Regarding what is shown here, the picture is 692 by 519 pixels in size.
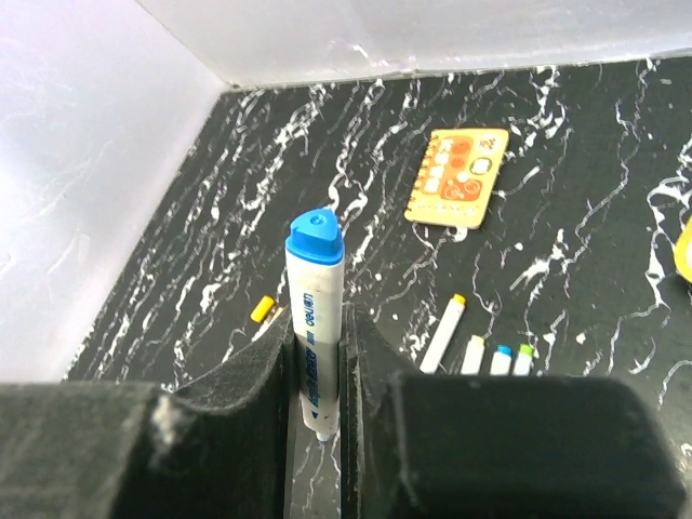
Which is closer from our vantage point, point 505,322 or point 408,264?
point 505,322

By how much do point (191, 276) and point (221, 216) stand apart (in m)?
0.10

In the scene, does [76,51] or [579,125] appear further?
[76,51]

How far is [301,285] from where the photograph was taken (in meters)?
0.10

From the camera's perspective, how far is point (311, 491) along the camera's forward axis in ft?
1.22

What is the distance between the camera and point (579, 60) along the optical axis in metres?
0.40

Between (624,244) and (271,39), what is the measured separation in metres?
0.54

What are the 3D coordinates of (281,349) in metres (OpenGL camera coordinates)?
(-0.015, -0.020, -0.098)

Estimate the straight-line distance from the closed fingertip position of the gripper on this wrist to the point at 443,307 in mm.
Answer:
245

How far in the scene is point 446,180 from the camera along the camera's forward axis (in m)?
0.42

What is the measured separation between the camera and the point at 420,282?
1.308 feet

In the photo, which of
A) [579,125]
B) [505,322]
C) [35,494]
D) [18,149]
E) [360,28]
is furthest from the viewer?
[18,149]

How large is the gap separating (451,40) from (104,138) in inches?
22.02

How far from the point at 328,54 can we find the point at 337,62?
0.02 meters

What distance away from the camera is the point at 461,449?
0.100 feet

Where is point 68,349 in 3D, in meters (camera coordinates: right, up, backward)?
(-0.466, -0.144, -0.706)

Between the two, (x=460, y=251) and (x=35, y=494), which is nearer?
(x=35, y=494)

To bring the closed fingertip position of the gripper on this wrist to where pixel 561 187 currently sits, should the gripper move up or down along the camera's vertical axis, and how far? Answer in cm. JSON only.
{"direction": "up", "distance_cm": 8.2}

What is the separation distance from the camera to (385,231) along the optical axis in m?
0.45

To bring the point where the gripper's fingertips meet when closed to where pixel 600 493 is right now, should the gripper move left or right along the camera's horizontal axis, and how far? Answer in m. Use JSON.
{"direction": "right", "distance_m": 0.026}

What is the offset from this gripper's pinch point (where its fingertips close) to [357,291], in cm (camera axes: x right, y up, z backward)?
(1.9, -1.2, -28.5)

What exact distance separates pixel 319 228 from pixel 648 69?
1.347ft

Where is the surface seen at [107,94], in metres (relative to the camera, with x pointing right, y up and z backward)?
(-0.385, 0.272, -0.678)

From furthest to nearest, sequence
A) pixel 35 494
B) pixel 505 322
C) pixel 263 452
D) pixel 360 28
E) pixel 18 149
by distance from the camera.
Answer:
pixel 18 149 → pixel 360 28 → pixel 505 322 → pixel 263 452 → pixel 35 494

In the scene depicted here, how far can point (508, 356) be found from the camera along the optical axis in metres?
0.32

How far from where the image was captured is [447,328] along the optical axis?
358 mm

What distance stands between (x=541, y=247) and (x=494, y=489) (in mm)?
356
